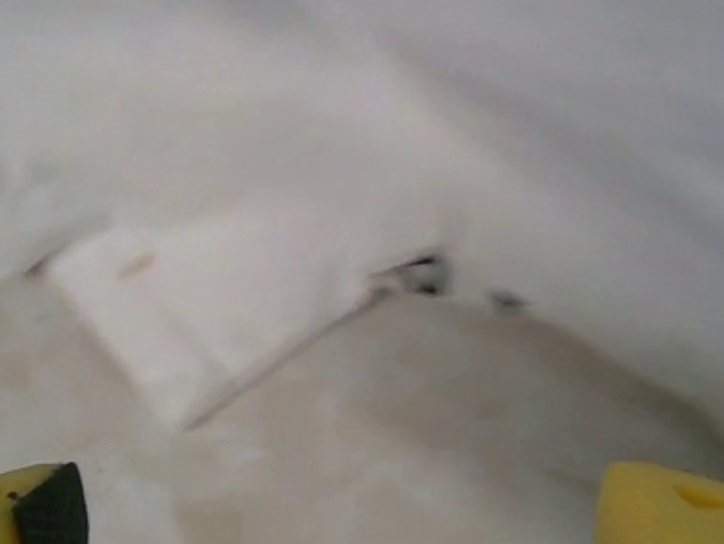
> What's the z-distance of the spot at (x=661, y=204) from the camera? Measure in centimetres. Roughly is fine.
I'd estimate 23 cm.
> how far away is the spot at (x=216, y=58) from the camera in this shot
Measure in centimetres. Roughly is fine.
Somewhere near 22 cm.
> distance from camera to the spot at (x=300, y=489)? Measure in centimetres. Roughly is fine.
I'd say 22 cm.
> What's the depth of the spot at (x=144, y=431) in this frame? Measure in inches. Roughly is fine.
Somewhere near 10 in.
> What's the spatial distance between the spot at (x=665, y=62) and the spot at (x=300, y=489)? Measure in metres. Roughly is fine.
About 0.19 m.
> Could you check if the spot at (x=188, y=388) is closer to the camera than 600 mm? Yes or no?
Yes
